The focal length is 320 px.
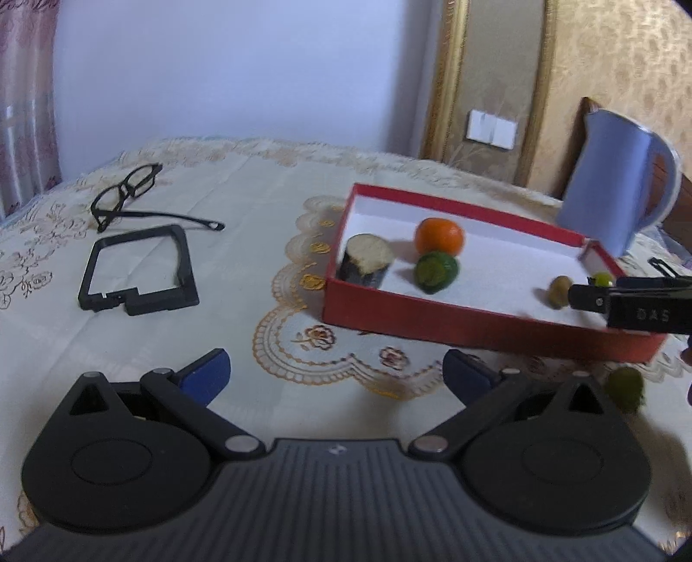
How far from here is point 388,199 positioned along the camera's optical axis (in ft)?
1.088

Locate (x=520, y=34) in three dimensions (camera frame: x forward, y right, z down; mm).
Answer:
(647, 544, -713)

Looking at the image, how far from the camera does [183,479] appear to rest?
4.6 centimetres

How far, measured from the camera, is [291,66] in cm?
75.3

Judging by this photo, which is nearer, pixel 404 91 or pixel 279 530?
pixel 279 530

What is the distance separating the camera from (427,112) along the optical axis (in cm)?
78.3

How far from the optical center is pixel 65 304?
17.0 cm

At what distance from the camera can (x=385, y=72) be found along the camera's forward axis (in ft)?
2.575

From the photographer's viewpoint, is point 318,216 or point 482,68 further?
point 482,68

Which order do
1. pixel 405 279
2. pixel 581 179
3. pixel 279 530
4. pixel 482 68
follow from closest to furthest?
pixel 279 530
pixel 405 279
pixel 581 179
pixel 482 68

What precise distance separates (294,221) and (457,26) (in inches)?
30.32

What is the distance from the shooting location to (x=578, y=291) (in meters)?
0.173

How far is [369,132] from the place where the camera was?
0.880 m

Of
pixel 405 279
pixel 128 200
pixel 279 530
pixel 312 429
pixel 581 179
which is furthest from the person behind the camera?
pixel 581 179

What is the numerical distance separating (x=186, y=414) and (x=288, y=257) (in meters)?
0.194

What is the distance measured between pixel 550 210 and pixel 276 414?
23.54 inches

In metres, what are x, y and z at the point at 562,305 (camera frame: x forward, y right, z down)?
(0.231, 0.195, 0.028)

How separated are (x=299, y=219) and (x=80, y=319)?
0.222 meters

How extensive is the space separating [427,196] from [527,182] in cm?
81.6

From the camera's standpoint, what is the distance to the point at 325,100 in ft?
2.679

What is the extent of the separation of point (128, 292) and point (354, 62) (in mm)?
856

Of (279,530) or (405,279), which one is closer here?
(279,530)

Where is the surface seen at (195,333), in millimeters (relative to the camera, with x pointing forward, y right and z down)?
(175, -84, 35)
